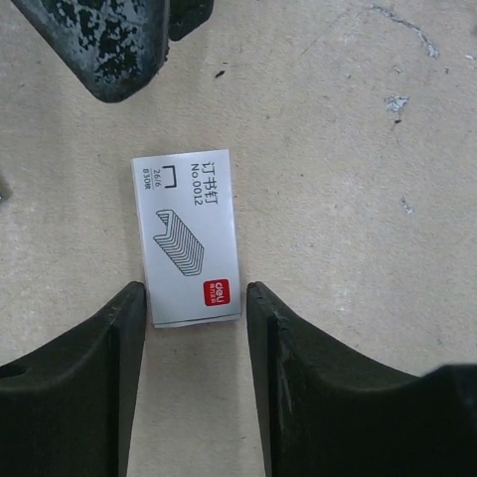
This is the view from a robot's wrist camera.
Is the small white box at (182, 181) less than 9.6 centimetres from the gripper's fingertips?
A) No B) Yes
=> B
